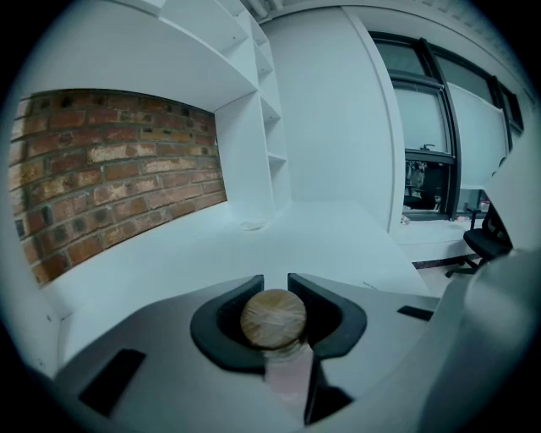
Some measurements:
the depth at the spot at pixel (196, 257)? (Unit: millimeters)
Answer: 278
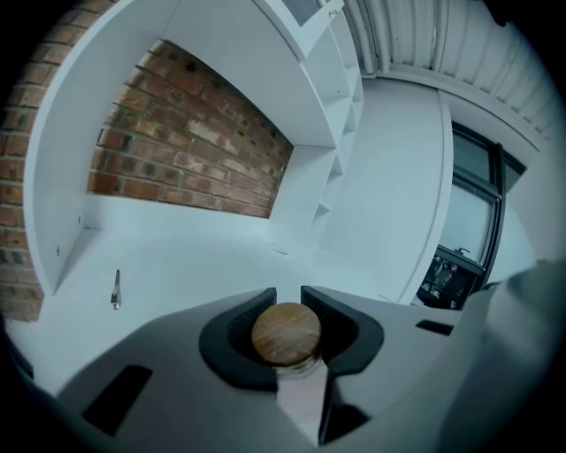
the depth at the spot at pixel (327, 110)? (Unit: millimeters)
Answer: 531
